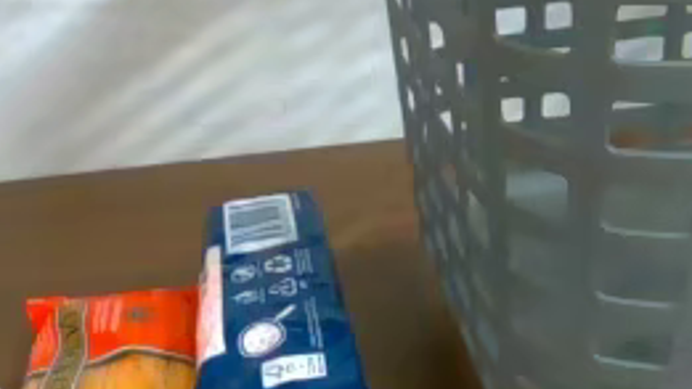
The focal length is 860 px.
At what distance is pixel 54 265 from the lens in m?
0.51

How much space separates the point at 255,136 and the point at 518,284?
1.266 ft

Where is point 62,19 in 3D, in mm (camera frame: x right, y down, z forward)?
(-190, -115, 580)

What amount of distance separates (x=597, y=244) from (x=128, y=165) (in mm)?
456

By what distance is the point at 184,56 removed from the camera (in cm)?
59.7

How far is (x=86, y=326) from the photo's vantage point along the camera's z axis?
38.1 cm

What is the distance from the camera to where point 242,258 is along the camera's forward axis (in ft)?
1.16

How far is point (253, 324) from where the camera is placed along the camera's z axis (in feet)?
1.02

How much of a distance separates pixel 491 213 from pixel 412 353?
0.16 metres

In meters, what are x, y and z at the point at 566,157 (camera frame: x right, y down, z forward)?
(0.055, -0.009, 0.225)

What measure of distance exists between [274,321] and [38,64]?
1.186ft

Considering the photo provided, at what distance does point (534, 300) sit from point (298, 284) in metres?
0.10

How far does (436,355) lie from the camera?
40.2 cm

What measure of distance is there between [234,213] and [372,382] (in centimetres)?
9.9

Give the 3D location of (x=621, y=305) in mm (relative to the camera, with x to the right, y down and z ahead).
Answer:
(75, 31, 237)

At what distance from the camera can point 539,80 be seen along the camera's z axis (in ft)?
0.72

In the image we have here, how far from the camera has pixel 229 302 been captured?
1.070 ft

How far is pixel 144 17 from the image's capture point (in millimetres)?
584
